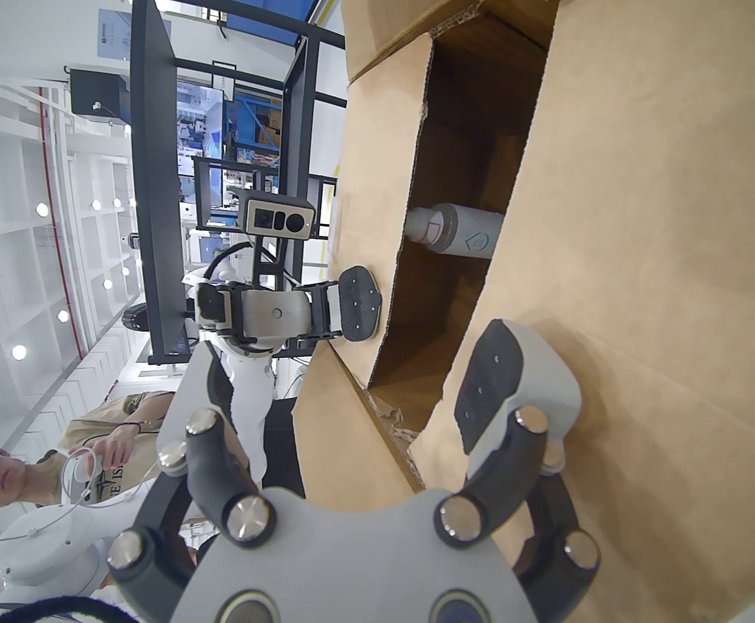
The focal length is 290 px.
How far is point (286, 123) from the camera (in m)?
0.841
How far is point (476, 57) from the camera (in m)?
0.146
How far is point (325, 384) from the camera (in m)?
0.283
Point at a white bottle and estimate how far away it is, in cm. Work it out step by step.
Location: (449, 228)
Edge pixels: (447, 253), (457, 204)
Size in pixels = √((457 - 447)² + (253 - 204)²) = 50 px
True size ≈ 3.7 cm
Depth = focal length × true size / size in pixels = 290 × 3.7 / 50 = 21.5 cm
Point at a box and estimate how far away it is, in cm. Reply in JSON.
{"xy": [625, 252], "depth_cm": 7.5}
